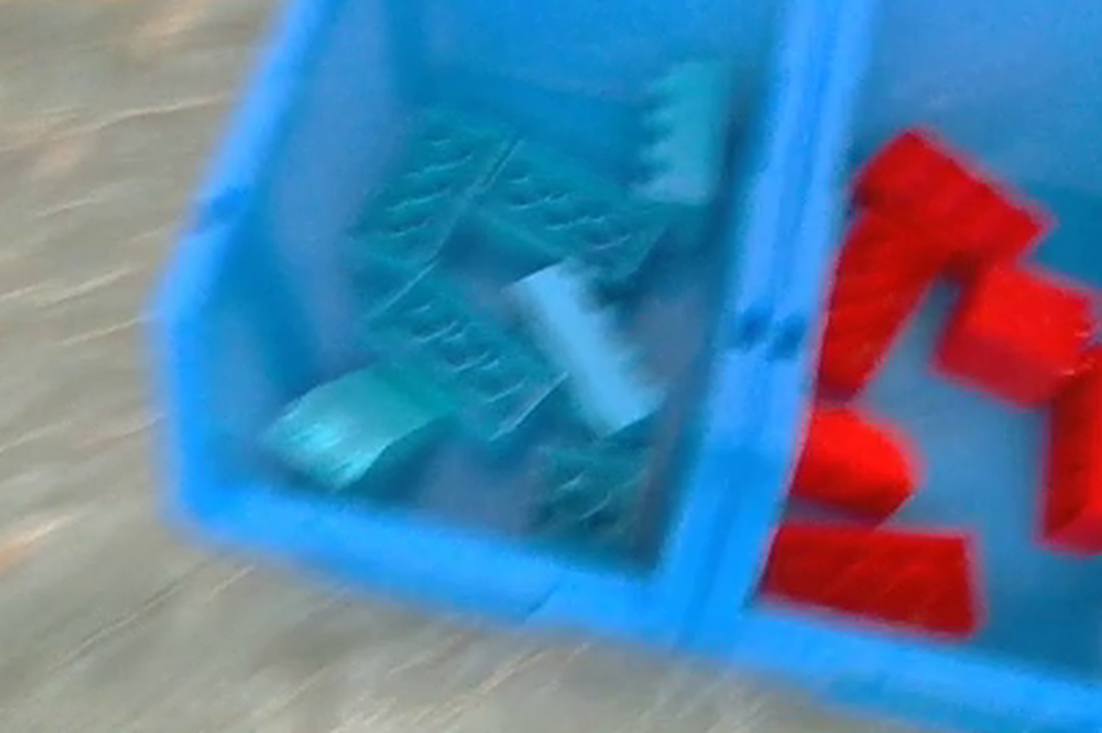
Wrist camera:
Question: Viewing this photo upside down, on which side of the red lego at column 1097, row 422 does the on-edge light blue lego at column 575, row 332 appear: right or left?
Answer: right

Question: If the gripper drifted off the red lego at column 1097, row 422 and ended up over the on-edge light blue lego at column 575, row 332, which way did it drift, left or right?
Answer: left

